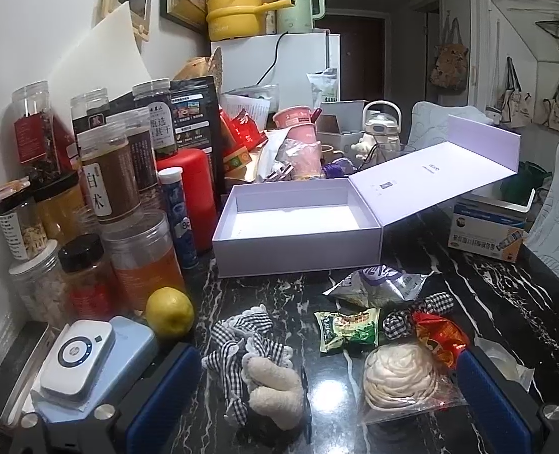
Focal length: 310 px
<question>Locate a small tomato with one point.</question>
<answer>not in view</answer>
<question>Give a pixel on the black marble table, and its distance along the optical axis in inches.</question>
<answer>(501, 298), 12 in</answer>
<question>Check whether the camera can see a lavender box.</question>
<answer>yes</answer>
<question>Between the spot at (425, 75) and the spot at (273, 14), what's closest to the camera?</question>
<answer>spot at (273, 14)</answer>
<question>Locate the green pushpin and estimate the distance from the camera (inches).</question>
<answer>no green pushpin in this image</answer>
